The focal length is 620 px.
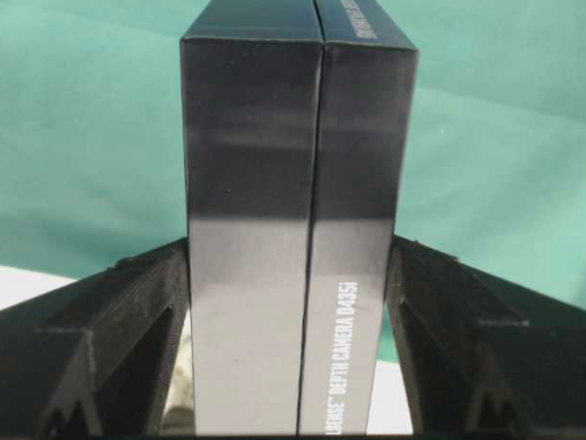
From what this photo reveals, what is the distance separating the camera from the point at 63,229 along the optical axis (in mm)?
542

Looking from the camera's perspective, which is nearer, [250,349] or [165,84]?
[250,349]

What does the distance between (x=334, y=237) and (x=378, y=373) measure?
444mm

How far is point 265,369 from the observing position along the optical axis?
160 millimetres

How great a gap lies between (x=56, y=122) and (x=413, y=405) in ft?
1.511

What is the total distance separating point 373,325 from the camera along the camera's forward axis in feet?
0.503

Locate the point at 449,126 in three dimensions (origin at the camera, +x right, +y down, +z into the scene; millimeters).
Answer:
(122, -73, 484)

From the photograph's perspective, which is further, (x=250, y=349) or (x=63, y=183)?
(x=63, y=183)

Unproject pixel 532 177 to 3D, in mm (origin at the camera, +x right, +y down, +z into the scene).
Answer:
(189, -34, 489)

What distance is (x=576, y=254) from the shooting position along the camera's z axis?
1.652 feet

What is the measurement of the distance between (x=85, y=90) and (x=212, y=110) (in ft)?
1.381

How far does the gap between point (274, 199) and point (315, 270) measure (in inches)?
0.86

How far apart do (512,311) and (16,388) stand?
7.2 cm

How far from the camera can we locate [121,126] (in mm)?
506

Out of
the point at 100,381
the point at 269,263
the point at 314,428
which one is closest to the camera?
the point at 100,381

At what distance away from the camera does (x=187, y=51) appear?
0.365 feet

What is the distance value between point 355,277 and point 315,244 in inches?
0.55

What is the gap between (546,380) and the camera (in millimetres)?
79

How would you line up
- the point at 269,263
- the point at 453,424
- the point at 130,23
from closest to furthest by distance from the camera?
the point at 453,424 → the point at 269,263 → the point at 130,23

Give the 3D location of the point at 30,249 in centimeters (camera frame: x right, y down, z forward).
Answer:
(-23.5, 2.6, 55.2)

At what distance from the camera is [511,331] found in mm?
90

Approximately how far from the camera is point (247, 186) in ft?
0.413

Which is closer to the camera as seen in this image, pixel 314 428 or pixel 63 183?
pixel 314 428
